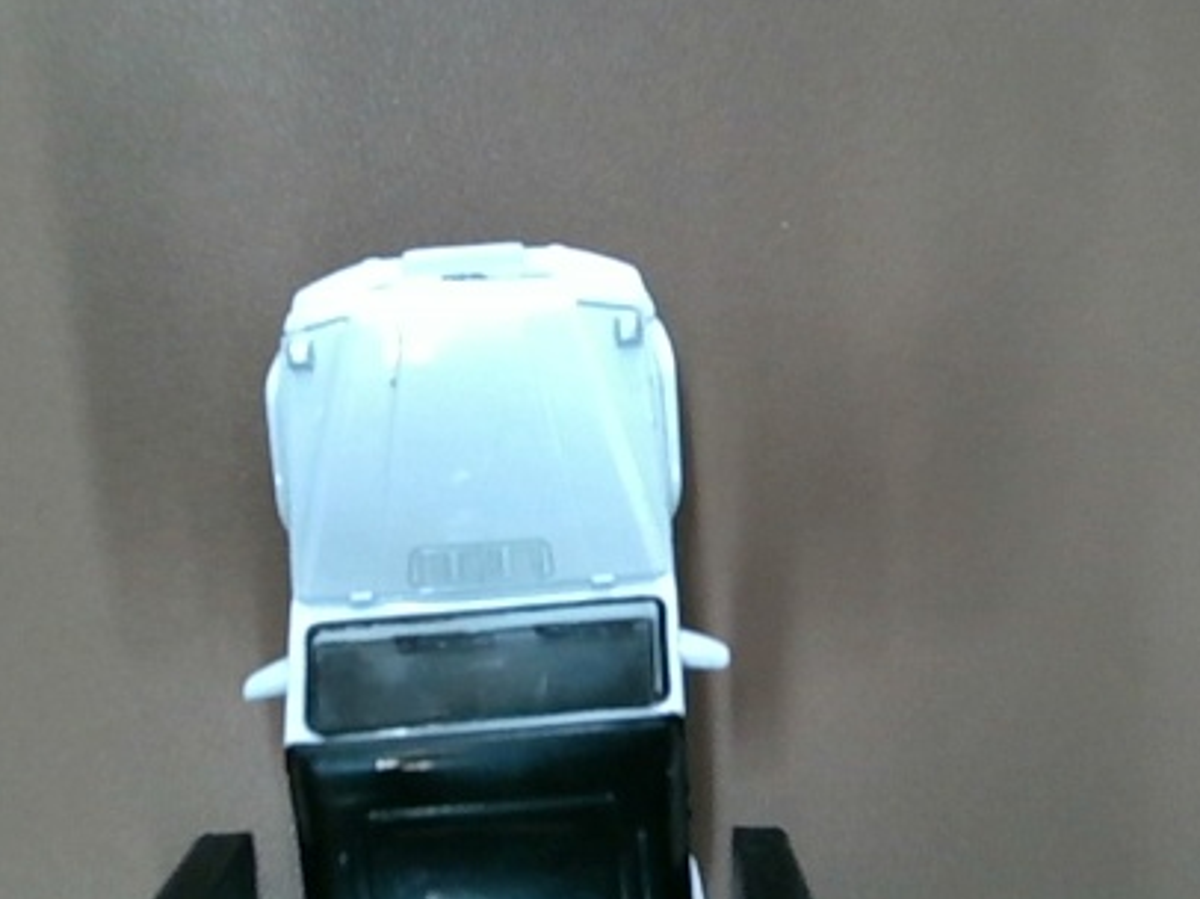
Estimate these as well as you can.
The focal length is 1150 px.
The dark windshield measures 0.011 m across.
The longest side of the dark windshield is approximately 0.039 m.
